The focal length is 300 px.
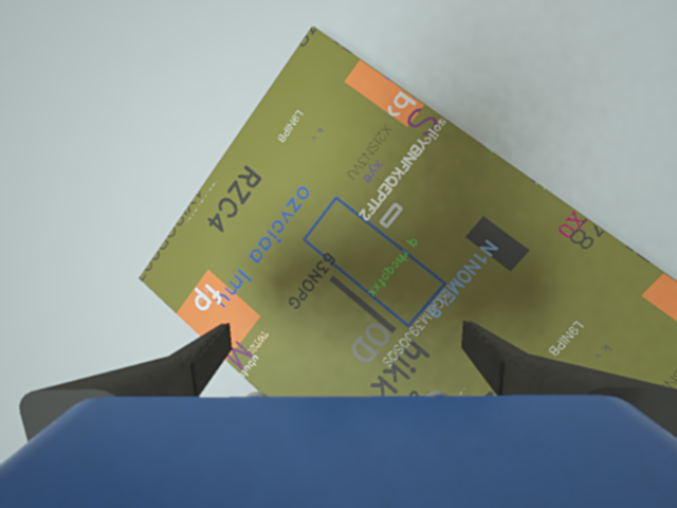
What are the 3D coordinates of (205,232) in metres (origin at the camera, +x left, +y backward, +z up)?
(0.068, -0.156, 0.011)

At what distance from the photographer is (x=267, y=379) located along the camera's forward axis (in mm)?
151

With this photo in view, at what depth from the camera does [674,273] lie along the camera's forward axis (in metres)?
0.127

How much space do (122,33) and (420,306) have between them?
0.226 meters

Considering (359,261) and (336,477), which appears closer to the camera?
(336,477)

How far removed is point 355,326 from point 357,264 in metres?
0.029

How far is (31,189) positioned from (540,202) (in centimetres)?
28.5

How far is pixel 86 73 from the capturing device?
0.591ft

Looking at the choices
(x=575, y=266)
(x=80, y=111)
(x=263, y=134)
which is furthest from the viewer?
(x=80, y=111)

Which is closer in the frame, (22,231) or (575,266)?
(575,266)

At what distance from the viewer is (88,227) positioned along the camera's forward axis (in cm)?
18.2

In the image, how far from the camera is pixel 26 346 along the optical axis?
19.3 cm

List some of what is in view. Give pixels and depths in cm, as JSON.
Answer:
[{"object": "book", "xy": [396, 250], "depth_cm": 13.8}]

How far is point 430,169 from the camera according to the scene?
0.441ft

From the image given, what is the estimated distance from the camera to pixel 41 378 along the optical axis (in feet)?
0.627

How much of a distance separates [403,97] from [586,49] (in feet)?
0.267

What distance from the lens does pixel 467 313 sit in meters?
0.133

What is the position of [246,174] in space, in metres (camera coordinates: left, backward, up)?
(0.046, -0.151, 0.040)
